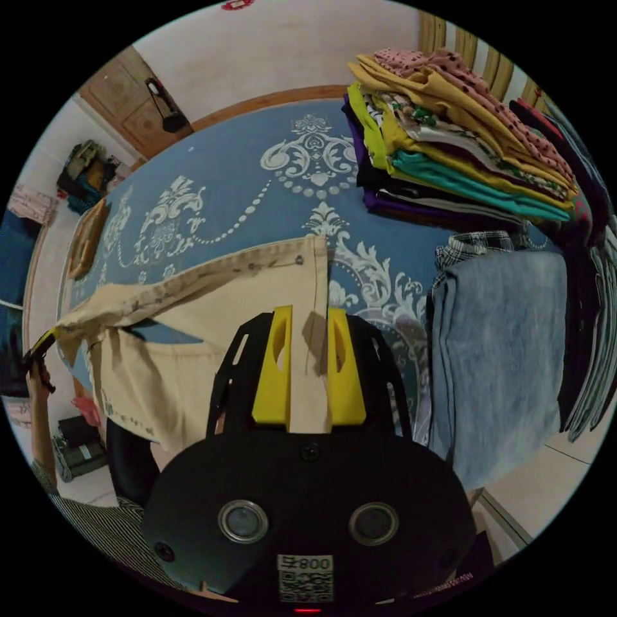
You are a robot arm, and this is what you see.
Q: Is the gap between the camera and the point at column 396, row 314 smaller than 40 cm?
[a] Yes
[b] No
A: [a] Yes
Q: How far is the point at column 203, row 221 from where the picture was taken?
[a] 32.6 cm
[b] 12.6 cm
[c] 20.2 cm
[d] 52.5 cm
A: [a] 32.6 cm
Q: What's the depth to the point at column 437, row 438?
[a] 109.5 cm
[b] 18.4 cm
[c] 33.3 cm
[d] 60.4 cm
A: [b] 18.4 cm
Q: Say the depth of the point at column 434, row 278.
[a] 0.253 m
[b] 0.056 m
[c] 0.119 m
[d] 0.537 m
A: [a] 0.253 m
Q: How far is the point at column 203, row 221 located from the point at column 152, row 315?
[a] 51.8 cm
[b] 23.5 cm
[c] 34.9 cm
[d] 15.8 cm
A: [b] 23.5 cm
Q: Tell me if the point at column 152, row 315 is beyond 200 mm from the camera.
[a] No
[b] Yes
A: [b] Yes
